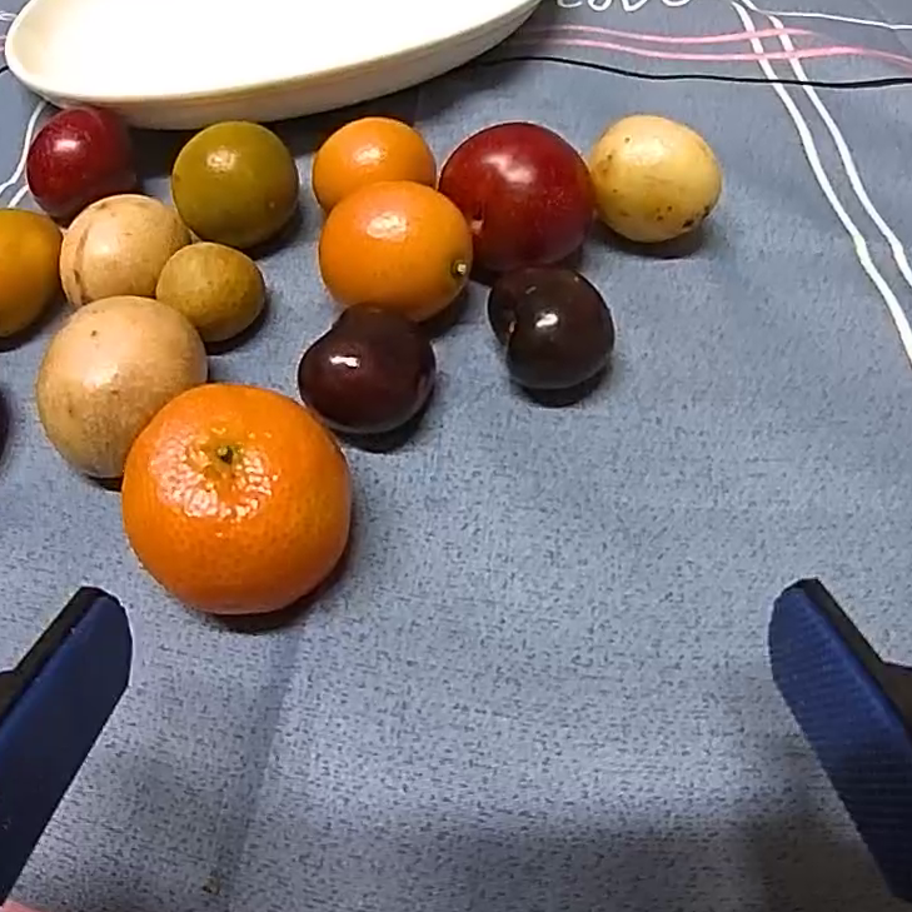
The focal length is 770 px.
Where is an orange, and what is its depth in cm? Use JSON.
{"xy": [235, 498], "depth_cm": 13.1}
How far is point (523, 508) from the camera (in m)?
0.165
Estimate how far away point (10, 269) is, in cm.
19.3
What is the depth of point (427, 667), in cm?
14.0
